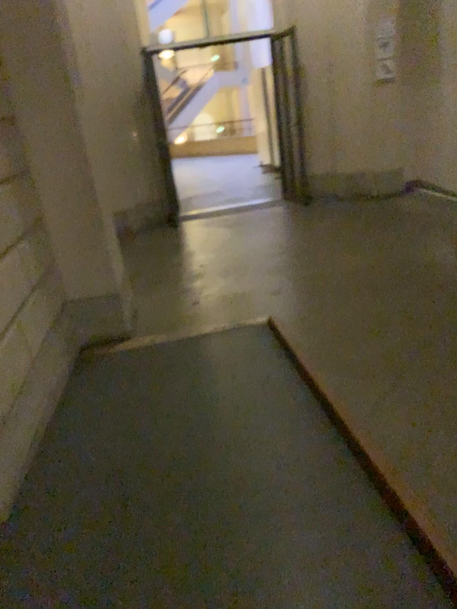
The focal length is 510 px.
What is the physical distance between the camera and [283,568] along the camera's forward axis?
4.41 feet

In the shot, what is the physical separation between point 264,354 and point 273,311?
2.47 ft

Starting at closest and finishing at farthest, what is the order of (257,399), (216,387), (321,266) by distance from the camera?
(257,399) < (216,387) < (321,266)

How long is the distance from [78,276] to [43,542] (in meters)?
1.92

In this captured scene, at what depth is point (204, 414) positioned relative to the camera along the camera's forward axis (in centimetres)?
225

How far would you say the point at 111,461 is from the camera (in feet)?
6.49

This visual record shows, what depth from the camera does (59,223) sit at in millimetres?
3135

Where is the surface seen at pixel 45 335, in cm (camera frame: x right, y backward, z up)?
(-95, -268, -20)

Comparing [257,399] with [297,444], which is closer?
[297,444]

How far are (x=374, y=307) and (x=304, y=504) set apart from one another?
201cm

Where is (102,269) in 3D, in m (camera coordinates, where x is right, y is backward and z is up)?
(-0.80, -3.26, 0.18)

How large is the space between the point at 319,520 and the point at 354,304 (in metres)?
2.12

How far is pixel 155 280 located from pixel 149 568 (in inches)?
128

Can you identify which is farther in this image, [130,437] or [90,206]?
[90,206]

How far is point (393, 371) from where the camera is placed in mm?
2580

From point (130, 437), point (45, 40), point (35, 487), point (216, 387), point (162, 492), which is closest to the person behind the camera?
point (162, 492)

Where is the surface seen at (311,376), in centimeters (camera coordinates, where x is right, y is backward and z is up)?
(40, -241, -37)

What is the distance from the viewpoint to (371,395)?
95.0 inches

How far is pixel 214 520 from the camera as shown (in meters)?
1.56

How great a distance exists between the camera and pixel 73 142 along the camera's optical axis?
299 centimetres

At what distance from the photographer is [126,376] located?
2793mm

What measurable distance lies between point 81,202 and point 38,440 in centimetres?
151

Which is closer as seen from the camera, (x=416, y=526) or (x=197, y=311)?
(x=416, y=526)
